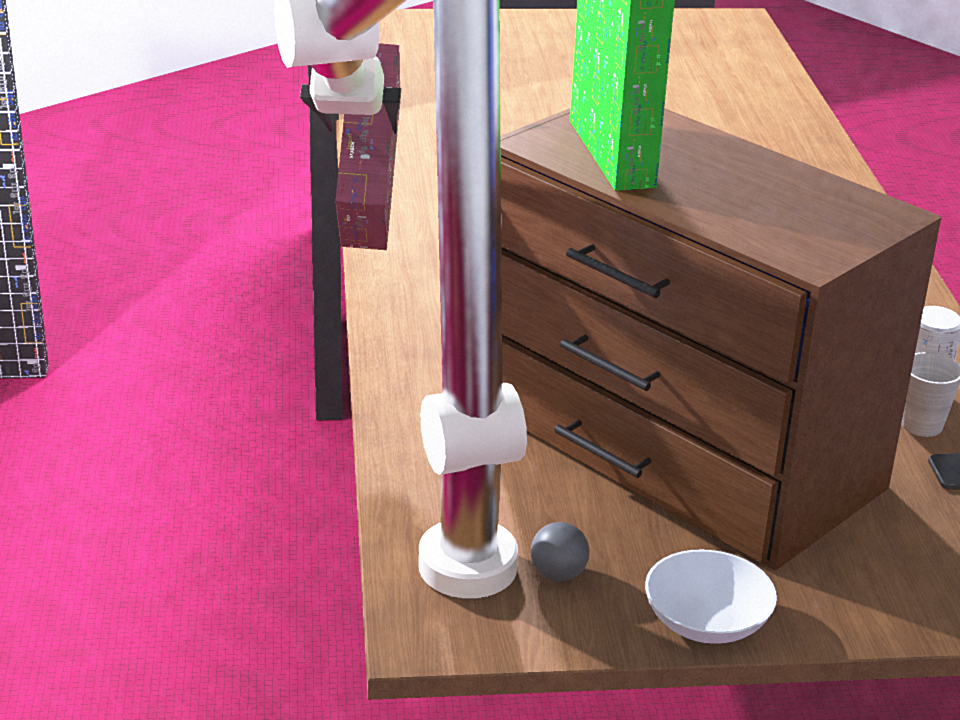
The box located at (368, 168) and the surface at (848, 499) sit about 0.7 m from each other.
The ball located at (560, 551) and the cup located at (930, 393) sit about 0.6 m from each other.
The surface at (553, 367) and the bowl located at (710, 595) sit about 0.4 m from each other.
The surface at (500, 537) and the surface at (354, 611) sit about 1.0 m from each other.
The surface at (595, 27) and the surface at (116, 614) sit about 1.4 m from each other.
The distance between the lens and the surface at (500, 537) is 2.0 m.
In camera coordinates, the cup located at (930, 393) has a depth of 2.2 m.
